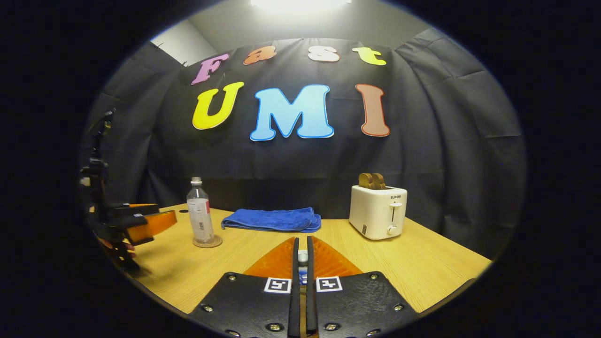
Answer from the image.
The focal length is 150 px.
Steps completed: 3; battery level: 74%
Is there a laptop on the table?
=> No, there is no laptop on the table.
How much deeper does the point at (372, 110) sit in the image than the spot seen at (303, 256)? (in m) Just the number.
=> 0.447
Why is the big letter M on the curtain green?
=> The big letter M is actually light blue, not green.
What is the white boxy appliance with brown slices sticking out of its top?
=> It is a toaster.
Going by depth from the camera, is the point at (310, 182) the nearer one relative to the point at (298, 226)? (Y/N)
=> N.
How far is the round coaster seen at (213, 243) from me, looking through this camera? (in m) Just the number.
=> 0.287
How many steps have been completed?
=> 3 steps have been completed.
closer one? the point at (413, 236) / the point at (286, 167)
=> point at (413, 236)
